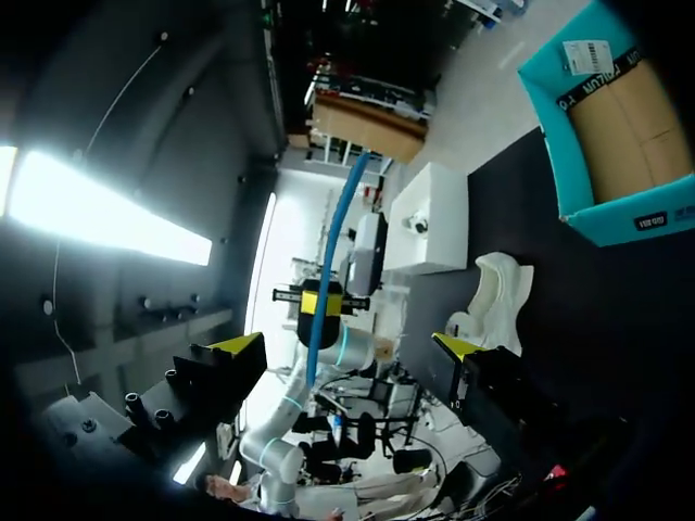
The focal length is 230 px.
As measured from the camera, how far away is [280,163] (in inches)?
196.03

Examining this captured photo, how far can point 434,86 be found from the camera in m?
2.652

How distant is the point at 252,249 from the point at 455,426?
15.764ft

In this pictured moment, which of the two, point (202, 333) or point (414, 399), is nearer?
point (414, 399)

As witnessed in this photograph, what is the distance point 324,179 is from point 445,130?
128.43 inches

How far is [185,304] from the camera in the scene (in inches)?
122.80

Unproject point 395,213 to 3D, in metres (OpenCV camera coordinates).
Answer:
(0.204, -0.179, 0.959)

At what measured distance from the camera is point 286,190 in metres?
5.001

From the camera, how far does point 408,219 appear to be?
898 millimetres

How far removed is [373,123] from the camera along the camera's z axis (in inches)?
115.72

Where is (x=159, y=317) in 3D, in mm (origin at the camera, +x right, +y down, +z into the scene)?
(-2557, 844, 2247)

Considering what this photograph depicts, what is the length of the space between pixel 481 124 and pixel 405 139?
5.347 ft

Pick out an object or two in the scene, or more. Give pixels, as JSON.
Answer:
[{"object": "teal shoebox", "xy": [619, 130]}, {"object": "insole", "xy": [331, 240]}]

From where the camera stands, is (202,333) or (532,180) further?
(202,333)

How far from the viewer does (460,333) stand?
0.368 meters

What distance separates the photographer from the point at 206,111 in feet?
8.075

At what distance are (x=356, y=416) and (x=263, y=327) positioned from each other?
10.123 feet

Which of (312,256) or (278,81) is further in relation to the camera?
(312,256)
